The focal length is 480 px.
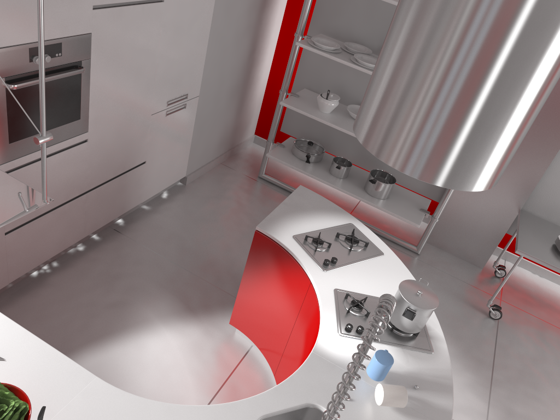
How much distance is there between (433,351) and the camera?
86.4 inches

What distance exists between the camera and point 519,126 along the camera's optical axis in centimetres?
172

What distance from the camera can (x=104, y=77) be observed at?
9.31ft

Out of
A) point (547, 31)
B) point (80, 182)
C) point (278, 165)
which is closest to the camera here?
point (547, 31)

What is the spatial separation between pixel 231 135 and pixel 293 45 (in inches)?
45.4

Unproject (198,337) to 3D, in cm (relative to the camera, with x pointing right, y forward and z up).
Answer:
(-51, 304, -80)

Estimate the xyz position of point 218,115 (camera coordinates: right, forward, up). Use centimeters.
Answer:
(-56, 438, 85)

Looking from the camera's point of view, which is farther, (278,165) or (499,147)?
(278,165)

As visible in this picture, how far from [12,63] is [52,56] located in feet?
0.75

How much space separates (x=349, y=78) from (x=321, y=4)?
2.20 feet

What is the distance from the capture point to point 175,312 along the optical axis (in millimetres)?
3153

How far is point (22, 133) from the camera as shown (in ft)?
8.13

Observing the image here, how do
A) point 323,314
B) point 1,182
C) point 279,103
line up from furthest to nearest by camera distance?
point 279,103 > point 323,314 > point 1,182

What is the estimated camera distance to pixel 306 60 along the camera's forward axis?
4452 mm

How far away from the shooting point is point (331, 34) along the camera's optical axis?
426 cm

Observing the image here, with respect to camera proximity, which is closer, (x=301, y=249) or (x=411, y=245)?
(x=301, y=249)

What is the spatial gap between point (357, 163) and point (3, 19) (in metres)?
3.23

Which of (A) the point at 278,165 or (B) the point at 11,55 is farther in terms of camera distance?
(A) the point at 278,165

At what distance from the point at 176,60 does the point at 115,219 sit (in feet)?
4.19

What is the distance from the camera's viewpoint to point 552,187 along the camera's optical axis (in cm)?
399

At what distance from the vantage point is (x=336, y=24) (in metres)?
4.20

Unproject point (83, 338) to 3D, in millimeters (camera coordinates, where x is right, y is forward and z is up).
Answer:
(-1142, 2825, -747)

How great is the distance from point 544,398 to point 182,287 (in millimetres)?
2618
